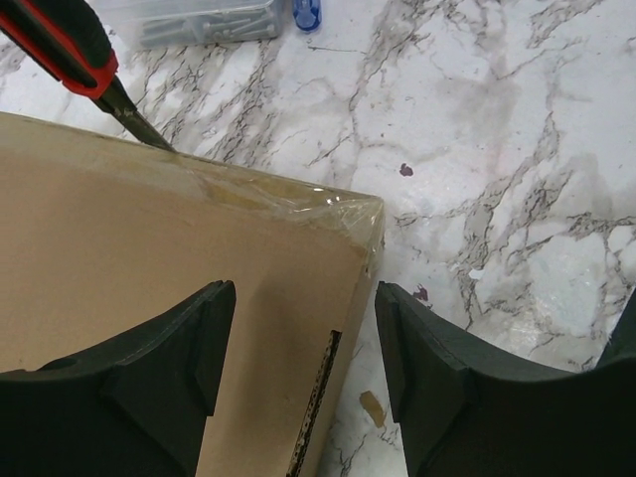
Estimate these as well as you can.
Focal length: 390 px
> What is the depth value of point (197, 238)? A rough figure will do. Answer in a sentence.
Seen from the camera, point (197, 238) lies at a depth of 168 millimeters.
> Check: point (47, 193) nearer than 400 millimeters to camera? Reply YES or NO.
YES
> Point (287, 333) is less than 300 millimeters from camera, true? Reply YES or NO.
YES
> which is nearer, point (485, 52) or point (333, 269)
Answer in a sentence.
Measured from the camera, the closer of point (485, 52) and point (333, 269) is point (333, 269).
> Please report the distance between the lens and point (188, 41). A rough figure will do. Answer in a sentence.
The distance from the camera to point (188, 41) is 303 millimeters.
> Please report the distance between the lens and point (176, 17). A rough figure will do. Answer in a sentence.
The distance between the camera and point (176, 17) comes out to 279 millimeters.
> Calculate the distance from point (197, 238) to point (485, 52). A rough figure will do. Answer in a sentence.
As the crow flies, point (197, 238) to point (485, 52) is 230 millimeters.
